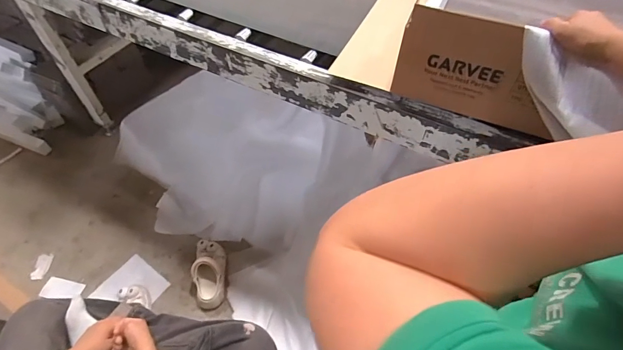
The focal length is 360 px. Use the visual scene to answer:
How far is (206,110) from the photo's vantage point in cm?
152.2

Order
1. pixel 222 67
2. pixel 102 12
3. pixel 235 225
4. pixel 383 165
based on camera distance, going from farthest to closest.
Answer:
1. pixel 235 225
2. pixel 383 165
3. pixel 102 12
4. pixel 222 67

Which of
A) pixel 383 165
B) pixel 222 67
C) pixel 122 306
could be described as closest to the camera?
pixel 122 306

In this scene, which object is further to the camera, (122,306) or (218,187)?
(218,187)

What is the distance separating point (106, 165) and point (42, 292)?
58.9cm

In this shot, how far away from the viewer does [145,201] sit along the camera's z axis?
161.0cm

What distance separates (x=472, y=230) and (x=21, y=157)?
2124 mm

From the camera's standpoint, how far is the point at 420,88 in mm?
733

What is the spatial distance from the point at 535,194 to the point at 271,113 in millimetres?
1370

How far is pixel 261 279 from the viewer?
1.33 metres

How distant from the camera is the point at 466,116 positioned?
2.453ft

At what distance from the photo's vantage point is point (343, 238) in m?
0.19

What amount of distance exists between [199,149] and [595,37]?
4.370 feet

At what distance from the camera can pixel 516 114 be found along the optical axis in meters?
0.69

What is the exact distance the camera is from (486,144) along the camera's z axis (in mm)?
723

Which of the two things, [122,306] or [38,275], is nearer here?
[122,306]

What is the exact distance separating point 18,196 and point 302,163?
126.1 cm

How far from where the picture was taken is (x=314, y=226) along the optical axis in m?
1.18

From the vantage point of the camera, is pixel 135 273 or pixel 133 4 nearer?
pixel 133 4

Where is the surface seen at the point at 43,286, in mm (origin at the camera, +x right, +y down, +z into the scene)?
(-1013, 420, 1377)

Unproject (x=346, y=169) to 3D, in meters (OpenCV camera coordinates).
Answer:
(0.136, -0.020, 1.411)

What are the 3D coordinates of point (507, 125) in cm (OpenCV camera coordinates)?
(38.2, -9.7, 71.1)

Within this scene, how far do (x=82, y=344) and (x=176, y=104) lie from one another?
3.375ft
